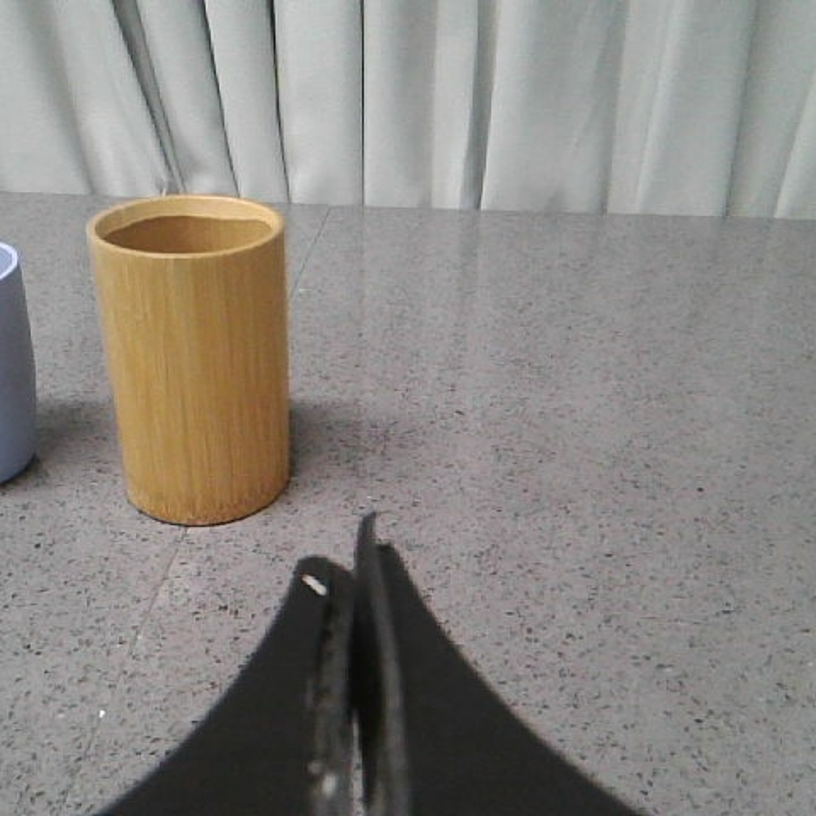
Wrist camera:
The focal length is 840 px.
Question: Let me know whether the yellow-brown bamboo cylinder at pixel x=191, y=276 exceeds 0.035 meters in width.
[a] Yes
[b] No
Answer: a

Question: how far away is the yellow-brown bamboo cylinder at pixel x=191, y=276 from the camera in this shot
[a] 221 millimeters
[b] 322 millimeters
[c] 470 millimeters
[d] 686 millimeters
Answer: b

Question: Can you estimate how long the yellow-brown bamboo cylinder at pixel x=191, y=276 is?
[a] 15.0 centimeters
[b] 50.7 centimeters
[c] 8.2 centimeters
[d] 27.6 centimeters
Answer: a

